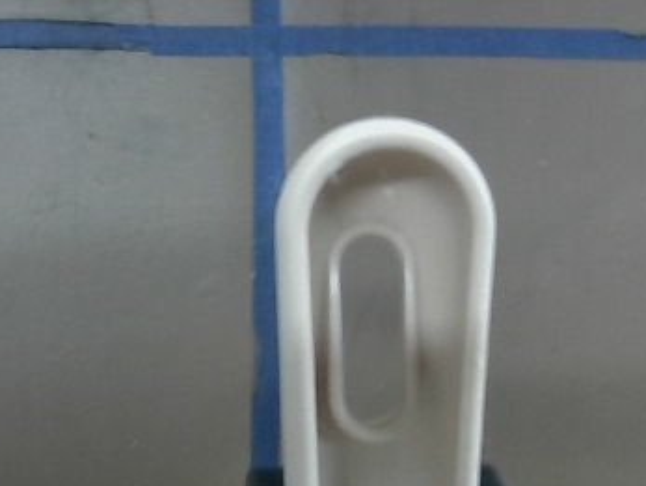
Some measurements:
How far would I have to move to get from the surface at 473,10 to the surface at 99,67 in a straight line? A rough figure will do. 125 mm.
From this vantage point, how far off is the surface at 99,67? A rough figure will do. 285 mm.
Is the surface at 613,15 at a shallower depth than the surface at 471,190? True or false? False.
